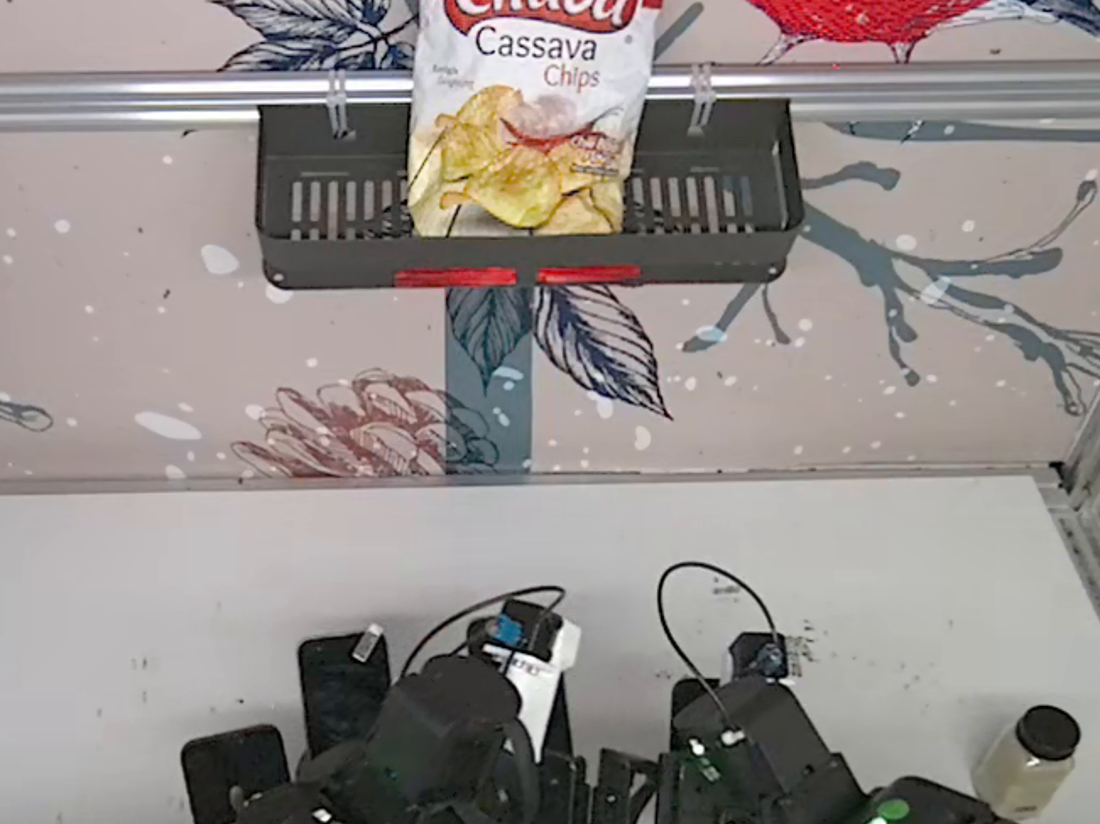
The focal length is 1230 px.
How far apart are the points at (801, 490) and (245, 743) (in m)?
0.691
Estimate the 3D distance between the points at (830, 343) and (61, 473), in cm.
77.8
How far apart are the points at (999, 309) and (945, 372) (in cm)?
7.7
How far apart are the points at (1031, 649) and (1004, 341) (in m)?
0.295
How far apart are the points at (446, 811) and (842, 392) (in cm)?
74.3
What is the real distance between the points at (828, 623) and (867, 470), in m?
0.242
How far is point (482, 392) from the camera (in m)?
1.213
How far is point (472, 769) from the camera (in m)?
0.637
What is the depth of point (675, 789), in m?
0.797
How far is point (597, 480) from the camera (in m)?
1.268
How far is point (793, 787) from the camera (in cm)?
65.1
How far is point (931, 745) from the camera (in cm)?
105.3
